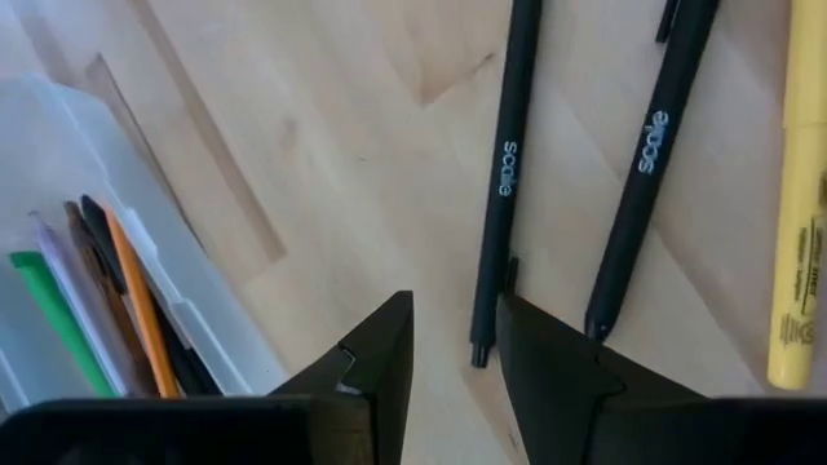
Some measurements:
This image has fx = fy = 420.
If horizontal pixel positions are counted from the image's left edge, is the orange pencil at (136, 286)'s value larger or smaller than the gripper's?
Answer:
smaller
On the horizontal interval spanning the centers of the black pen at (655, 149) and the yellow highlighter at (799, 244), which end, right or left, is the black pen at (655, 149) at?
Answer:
left
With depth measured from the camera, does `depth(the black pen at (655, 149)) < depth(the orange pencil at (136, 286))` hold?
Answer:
yes
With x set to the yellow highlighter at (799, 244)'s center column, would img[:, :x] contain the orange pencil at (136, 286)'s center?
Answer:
yes
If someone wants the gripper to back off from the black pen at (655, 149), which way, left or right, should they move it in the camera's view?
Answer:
left
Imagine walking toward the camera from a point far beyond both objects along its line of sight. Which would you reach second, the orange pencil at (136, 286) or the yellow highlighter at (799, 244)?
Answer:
the yellow highlighter
